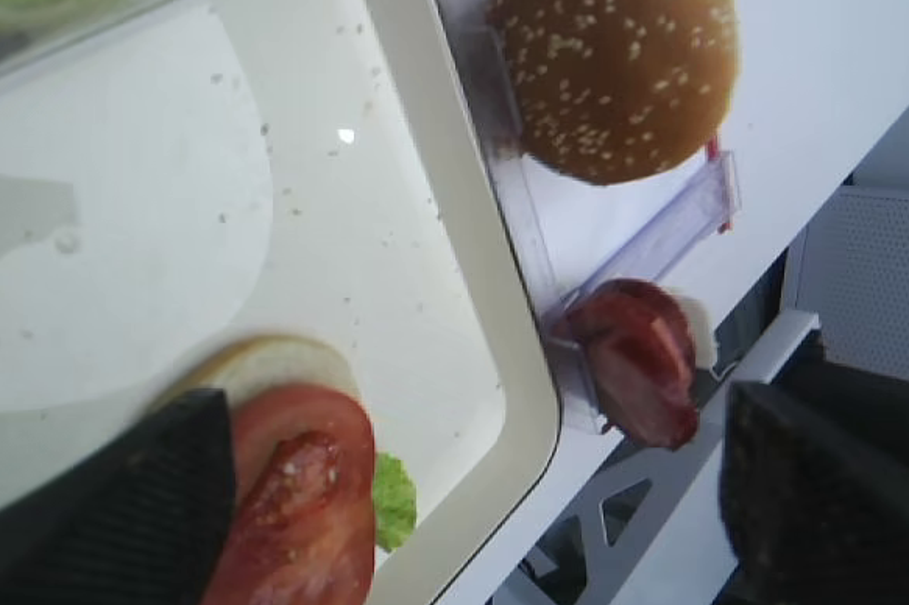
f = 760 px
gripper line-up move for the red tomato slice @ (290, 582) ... Left: 2.2 inches, down: 4.1 inches
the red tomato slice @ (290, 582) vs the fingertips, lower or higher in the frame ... Lower
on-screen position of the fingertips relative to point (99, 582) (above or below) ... Above
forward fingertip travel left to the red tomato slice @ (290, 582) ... 3.1 inches
